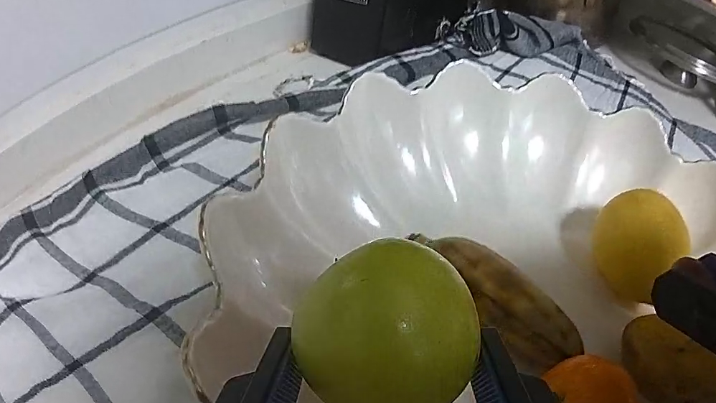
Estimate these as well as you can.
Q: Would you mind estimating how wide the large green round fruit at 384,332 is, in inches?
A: 1.7 inches
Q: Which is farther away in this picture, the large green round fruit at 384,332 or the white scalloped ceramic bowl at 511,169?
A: The white scalloped ceramic bowl
